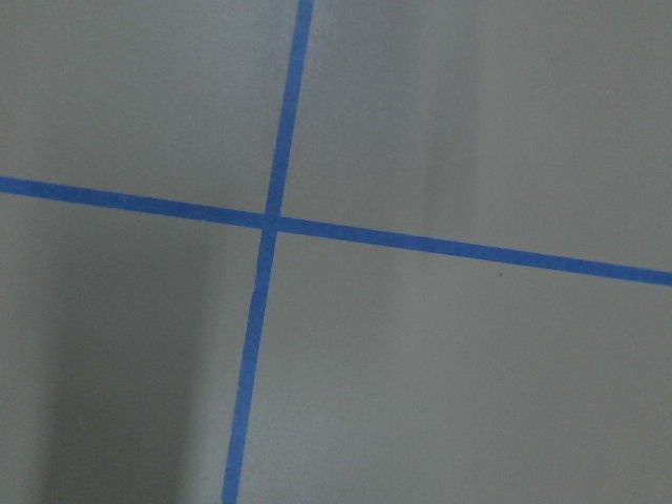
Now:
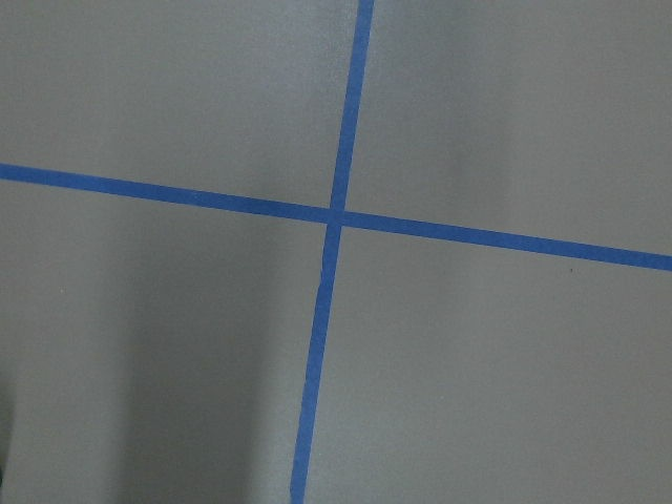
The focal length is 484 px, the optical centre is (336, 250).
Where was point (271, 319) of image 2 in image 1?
[204, 326]
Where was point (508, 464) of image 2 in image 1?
[439, 466]
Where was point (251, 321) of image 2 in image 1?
[183, 328]
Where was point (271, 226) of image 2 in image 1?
[205, 231]
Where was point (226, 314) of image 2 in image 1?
[157, 321]
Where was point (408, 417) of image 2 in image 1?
[342, 422]
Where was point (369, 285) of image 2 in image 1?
[304, 290]
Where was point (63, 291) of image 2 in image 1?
out of view
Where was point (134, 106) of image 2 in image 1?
[61, 105]
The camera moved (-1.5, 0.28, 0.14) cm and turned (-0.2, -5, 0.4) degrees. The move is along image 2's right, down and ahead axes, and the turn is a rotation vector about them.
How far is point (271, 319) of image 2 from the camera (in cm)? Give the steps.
Match in image 1: (204, 326)
Lens distortion: small
With the camera's turn undone = (204, 326) rotated by (0.2, 5, -0.4) degrees = (249, 324)
Parallax in x = 249 − 271 = -22 px
Pixels from centre = 249 − 336 = -87 px
Depth = (focal length × move right − pixels from centre × move ahead) ÷ parallax = (484 × (-1.5) − (-87) × 0.14) ÷ (-22) = (-726 − (-12.18)) ÷ (-22) = -713.82 ÷ (-22) = 32.4 cm
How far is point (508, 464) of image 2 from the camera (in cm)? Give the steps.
Match in image 1: (439, 466)
Lens distortion: small
With the camera's turn undone = (439, 466) rotated by (0.2, 5, -0.4) degrees = (485, 468)
Parallax in x = 485 − 508 = -23 px
Pixels from centre = 485 − 336 = 149 px
Depth = (focal length × move right − pixels from centre × move ahead) ÷ parallax = (484 × (-1.5) − 149 × 0.14) ÷ (-23) = (-726 − 20.86) ÷ (-23) = -746.86 ÷ (-23) = 32.5 cm
